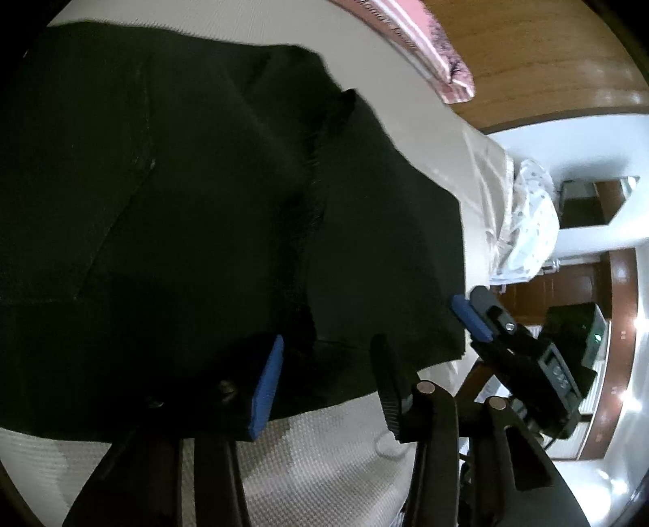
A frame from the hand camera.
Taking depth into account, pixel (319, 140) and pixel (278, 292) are 95 millimeters apart.
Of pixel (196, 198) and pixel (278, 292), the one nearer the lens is pixel (196, 198).
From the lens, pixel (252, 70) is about 109 millimeters away.
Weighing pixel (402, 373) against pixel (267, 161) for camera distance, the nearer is pixel (402, 373).
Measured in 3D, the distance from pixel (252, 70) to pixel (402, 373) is 176 millimeters.
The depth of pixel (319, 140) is 138 millimeters.
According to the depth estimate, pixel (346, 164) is 147 millimeters from the camera.
